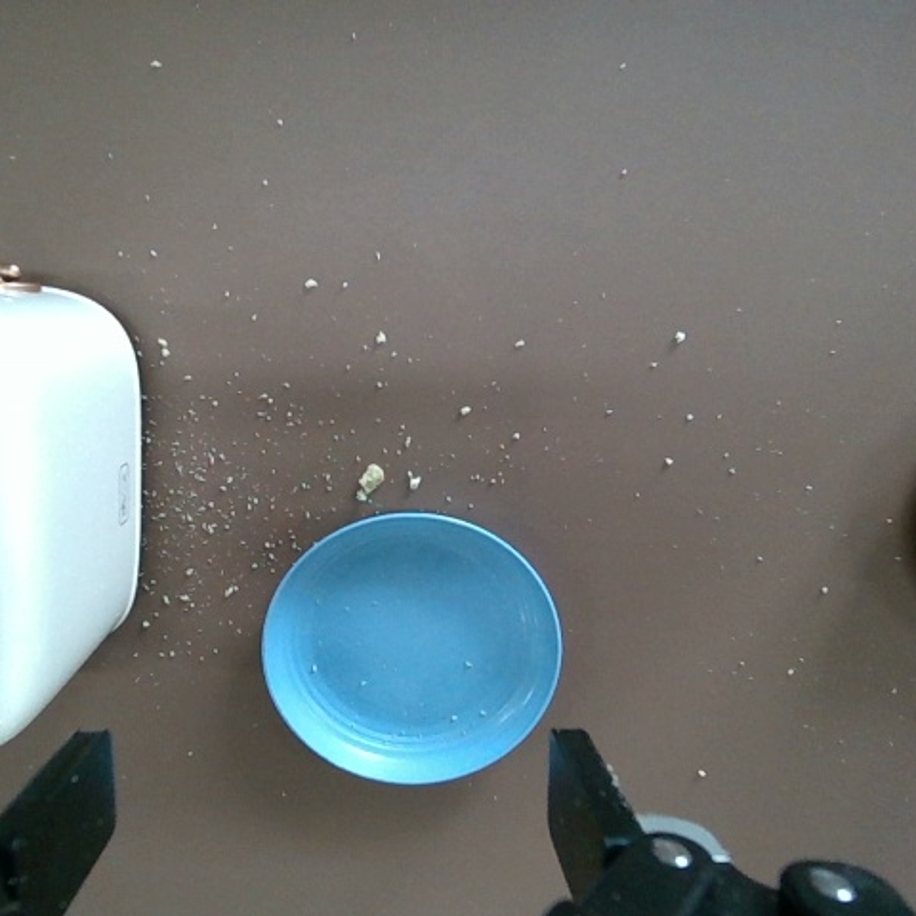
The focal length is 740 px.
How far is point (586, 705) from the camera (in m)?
0.52
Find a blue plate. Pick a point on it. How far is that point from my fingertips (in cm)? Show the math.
Where the fingertips would meet: at (333, 745), depth ≈ 16.4 cm
Blue plate: at (413, 645), depth ≈ 50.8 cm
Forward = object depth − fingertip depth = 50.8 − 16.4 = 34.4 cm
Right of the fingertips ≈ 3.3 cm
Down from the fingertips ≈ 6.2 cm
Straight-line distance = √(forward² + right² + down²) = √(34.4² + 3.3² + 6.2²) = 35.1 cm
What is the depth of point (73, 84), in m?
0.43
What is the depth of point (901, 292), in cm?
44.9
